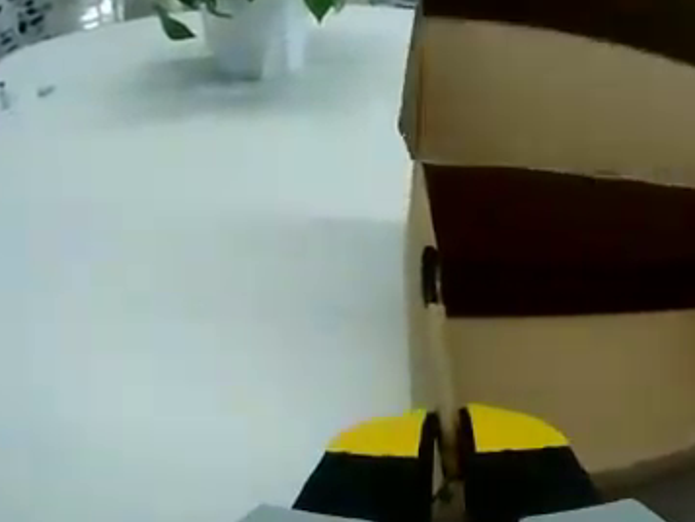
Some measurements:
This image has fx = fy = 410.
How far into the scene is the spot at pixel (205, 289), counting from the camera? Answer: From the viewpoint of this photo, the spot at pixel (205, 289) is 26.3 cm away.
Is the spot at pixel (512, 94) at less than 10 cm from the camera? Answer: No.
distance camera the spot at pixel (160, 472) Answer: The distance between the camera and the spot at pixel (160, 472) comes out to 17.7 cm.
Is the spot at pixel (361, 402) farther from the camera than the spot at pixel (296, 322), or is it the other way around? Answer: Between the spot at pixel (361, 402) and the spot at pixel (296, 322), the more distant from the lens is the spot at pixel (296, 322).
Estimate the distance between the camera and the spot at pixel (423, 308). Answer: The distance between the lens and the spot at pixel (423, 308) is 15.0 cm.
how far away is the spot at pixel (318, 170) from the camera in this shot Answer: The photo places the spot at pixel (318, 170) at a depth of 35.9 cm.
